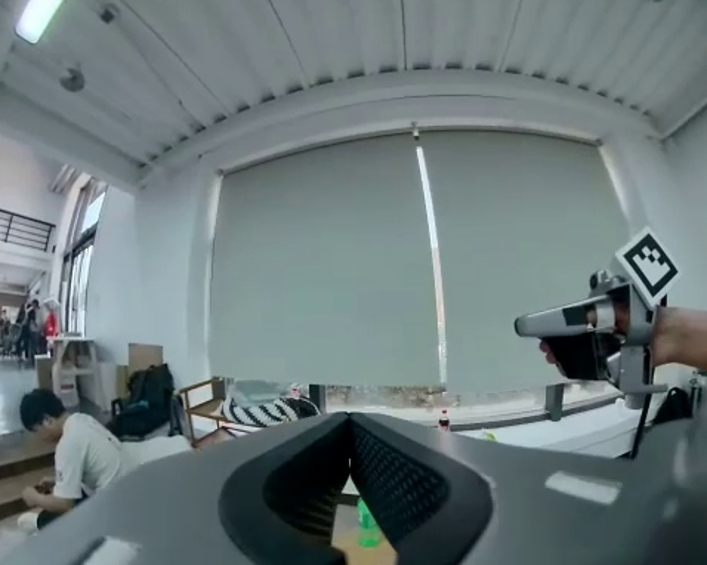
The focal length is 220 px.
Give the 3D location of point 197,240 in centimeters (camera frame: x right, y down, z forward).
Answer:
(-128.5, -37.5, 163.0)

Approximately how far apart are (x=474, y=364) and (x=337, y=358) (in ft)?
2.804

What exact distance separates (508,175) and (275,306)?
191.8cm

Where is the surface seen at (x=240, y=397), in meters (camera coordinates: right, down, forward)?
(-0.581, 0.576, 0.972)

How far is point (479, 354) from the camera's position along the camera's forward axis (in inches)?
47.31

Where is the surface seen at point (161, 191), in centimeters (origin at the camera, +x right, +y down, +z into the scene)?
(-194.2, -98.4, 181.1)

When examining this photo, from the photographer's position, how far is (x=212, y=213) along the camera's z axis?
1.794m

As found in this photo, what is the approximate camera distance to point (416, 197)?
146.4 centimetres

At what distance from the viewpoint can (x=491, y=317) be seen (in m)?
1.228

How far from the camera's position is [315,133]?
156.5 centimetres

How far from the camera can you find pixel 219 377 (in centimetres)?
137.6

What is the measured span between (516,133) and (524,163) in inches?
11.89

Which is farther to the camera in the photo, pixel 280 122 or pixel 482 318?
pixel 280 122

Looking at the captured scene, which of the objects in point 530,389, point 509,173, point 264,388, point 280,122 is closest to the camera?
point 264,388

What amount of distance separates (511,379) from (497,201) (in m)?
1.163

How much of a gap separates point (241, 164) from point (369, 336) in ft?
6.136

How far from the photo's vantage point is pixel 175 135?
1638 mm

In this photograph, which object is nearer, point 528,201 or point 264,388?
point 264,388

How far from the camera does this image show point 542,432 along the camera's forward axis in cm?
96.6

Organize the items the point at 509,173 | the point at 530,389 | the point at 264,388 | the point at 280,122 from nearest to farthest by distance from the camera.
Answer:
1. the point at 264,388
2. the point at 530,389
3. the point at 509,173
4. the point at 280,122

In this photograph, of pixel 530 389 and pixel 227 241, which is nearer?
pixel 530 389

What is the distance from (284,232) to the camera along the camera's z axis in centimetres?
162.4

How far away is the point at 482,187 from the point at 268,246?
5.249ft
